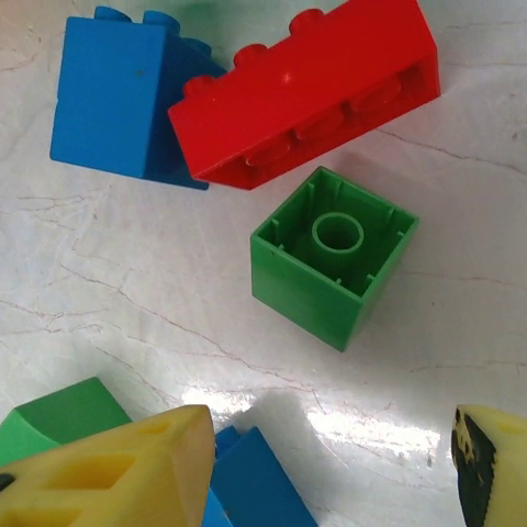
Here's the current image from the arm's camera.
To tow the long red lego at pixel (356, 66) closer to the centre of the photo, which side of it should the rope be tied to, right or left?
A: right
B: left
B
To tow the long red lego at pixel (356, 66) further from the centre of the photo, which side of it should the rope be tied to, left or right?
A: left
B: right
B
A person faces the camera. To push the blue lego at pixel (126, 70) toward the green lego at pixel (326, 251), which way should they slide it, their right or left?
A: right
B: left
B
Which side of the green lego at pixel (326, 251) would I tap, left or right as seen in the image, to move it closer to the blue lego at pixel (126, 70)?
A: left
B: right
B
